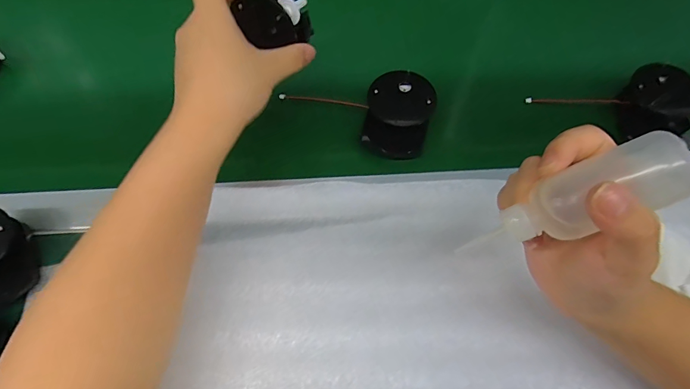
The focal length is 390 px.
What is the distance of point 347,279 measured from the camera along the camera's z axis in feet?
1.02

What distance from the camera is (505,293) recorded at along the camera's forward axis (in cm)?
30.4

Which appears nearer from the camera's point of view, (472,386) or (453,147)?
(472,386)

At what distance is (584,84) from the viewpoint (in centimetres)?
65.2

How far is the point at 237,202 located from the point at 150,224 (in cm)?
12.3

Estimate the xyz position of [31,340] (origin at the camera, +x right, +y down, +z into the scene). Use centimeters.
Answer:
(-15.6, 7.3, 19.6)

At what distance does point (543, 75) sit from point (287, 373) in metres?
0.71

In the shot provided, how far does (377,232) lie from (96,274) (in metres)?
0.20

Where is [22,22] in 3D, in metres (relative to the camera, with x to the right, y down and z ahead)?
(-0.728, -0.388, 0.884)

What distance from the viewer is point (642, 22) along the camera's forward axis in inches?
20.76

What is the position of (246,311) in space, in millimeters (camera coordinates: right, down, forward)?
(-77, 91, 307)

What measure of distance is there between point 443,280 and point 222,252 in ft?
0.60

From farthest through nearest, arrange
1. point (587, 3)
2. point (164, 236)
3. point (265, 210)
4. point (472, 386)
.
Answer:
1. point (587, 3)
2. point (265, 210)
3. point (472, 386)
4. point (164, 236)

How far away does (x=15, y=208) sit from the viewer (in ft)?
1.18

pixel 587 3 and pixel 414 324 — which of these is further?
pixel 587 3

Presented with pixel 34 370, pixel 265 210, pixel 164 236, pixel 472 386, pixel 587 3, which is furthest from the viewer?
pixel 587 3

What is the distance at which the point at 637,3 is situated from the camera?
0.53 metres

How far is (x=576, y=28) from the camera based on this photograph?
665 millimetres

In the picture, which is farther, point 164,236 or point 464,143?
point 464,143

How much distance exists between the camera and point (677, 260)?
306mm

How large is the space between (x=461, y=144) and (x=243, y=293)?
713 mm

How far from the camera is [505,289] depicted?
0.30 metres

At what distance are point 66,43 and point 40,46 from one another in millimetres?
56
